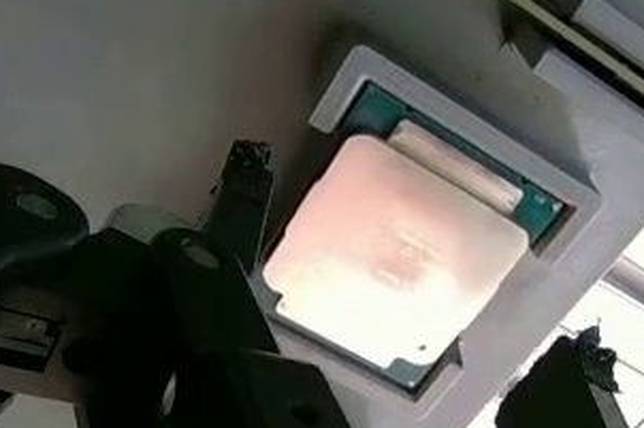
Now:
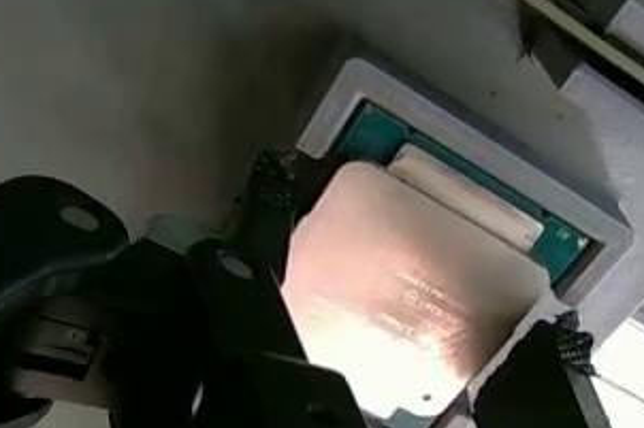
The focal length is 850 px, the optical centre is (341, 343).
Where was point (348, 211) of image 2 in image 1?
[352, 179]
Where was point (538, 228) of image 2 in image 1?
[518, 194]
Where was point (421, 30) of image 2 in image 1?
[416, 23]
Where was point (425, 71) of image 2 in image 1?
[420, 58]
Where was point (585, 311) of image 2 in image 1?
[562, 273]
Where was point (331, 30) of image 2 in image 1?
[341, 22]
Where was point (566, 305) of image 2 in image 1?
[543, 264]
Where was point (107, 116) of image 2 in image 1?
[143, 97]
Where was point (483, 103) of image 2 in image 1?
[470, 86]
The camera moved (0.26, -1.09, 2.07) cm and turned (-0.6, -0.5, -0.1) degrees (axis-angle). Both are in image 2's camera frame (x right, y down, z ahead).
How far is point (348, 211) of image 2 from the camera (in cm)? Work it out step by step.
Match in image 1: (352, 179)
Lens distortion: small
With the camera's turn undone = (352, 179) rotated by (0.6, 0.5, 0.1) degrees = (360, 170)
Disparity in y = 170 - 211 = -41 px
Pixels from centre = 170 - 343 = -173 px
Depth = (focal length * move down - pixels from centre * move ahead) / disparity = (850 * (-1.09) - (-173) * 2.07) / (-41) = (-926.5 - (-358.11)) / (-41) = -568.39 / (-41) = 13.9 cm
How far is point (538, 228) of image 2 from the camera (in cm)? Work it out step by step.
Match in image 1: (518, 194)
Lens distortion: small
With the camera's turn undone = (518, 194) rotated by (0.6, 0.5, 0.1) degrees = (526, 185)
Disparity in y = 185 - 228 = -43 px
Pixels from centre = 185 - 343 = -158 px
Depth = (focal length * move down - pixels from centre * move ahead) / disparity = (850 * (-1.09) - (-158) * 2.07) / (-43) = (-926.5 - (-327.06)) / (-43) = -599.44 / (-43) = 13.9 cm
